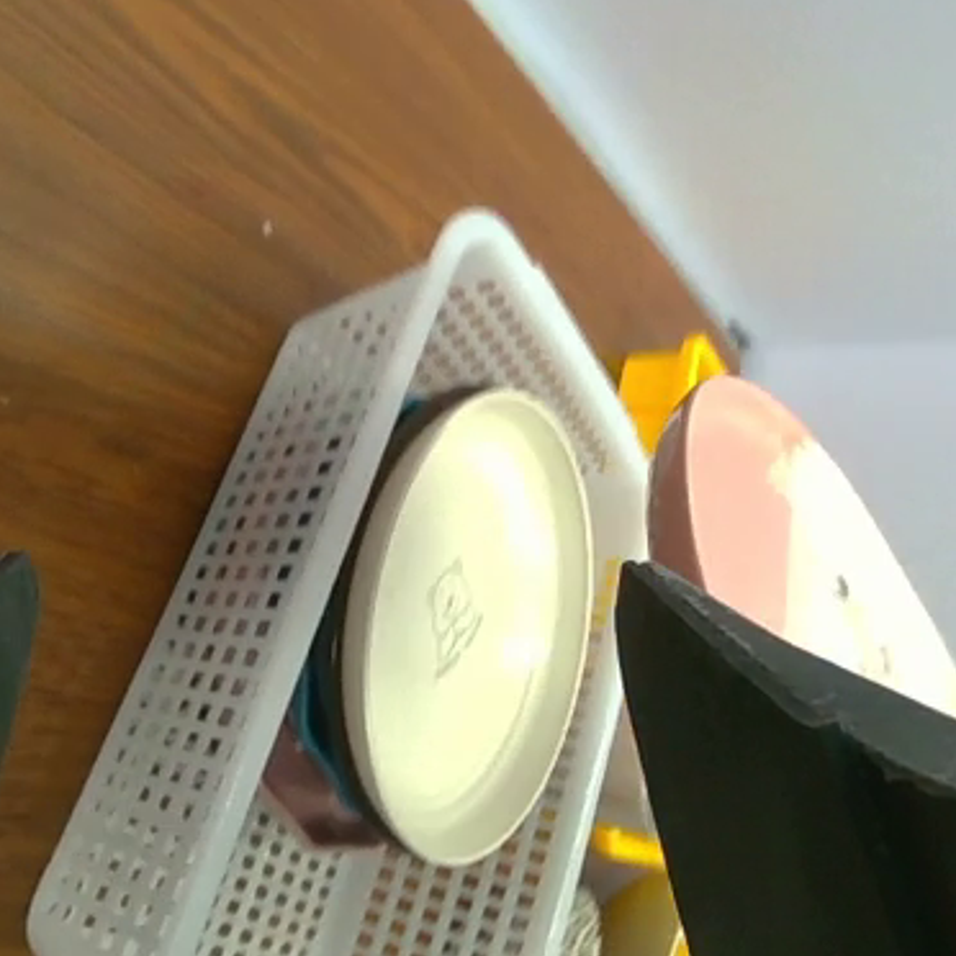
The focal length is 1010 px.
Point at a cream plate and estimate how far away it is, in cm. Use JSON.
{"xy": [466, 630], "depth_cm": 44.8}
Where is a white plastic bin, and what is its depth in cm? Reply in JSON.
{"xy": [181, 903], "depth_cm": 27.7}
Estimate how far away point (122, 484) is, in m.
0.388
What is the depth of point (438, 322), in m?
0.456
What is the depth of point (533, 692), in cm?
48.2
